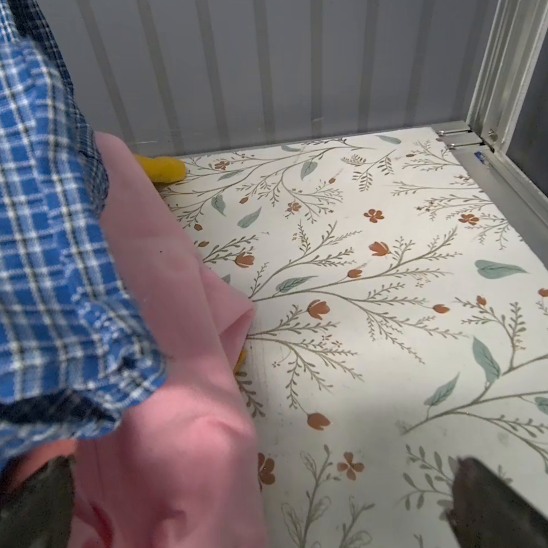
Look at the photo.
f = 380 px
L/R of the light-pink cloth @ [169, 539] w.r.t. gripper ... left
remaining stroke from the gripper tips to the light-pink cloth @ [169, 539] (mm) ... 19
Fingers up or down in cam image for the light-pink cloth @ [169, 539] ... down
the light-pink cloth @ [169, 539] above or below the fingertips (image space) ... below
